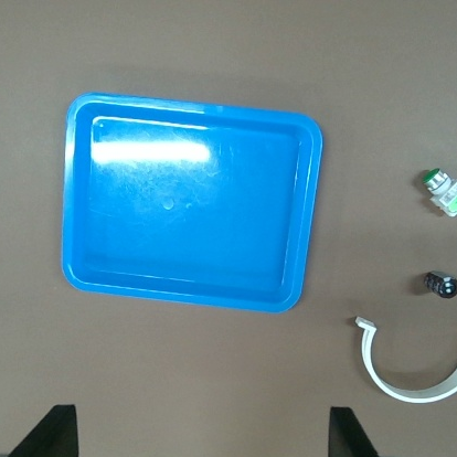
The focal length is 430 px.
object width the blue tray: 13.2 in
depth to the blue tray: 23.5 in
